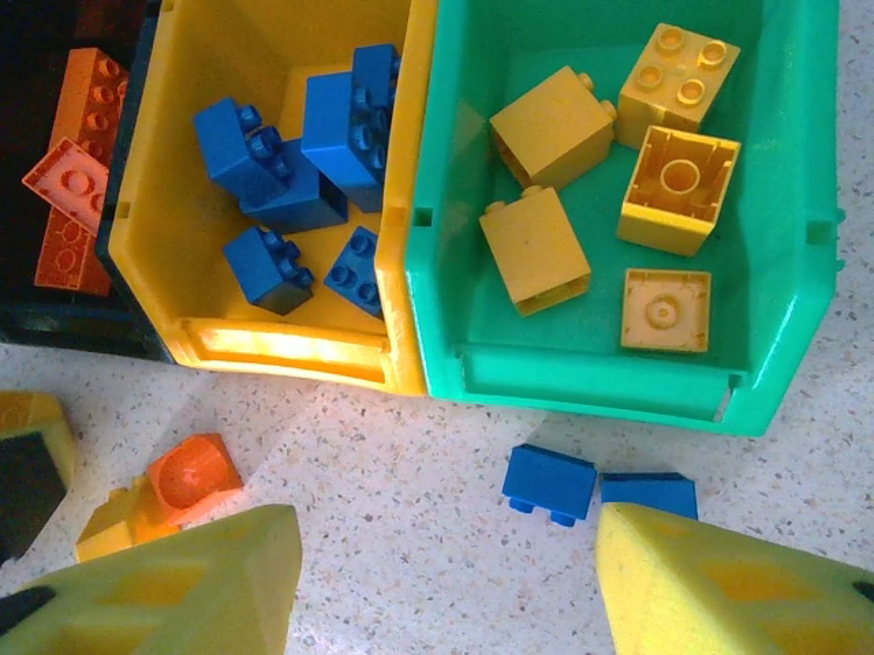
sideways move to the yellow bin near (x=179, y=137) (centimeters; positive means right) ... -11.0
gripper advance needed to reach the green bin near (x=779, y=343) (centimeters) ... 6.8
Vertical end effector aim correction toward the yellow bin near (x=179, y=137) (wrist cam) ... up
the yellow bin near (x=179, y=137) along-axis offset from the jaw tips (centimeters) ... 16.5
in-plane offset from the tool axis to the green bin near (x=779, y=343) (centimeters; positive means right and up) ... [9.6, 0.2]
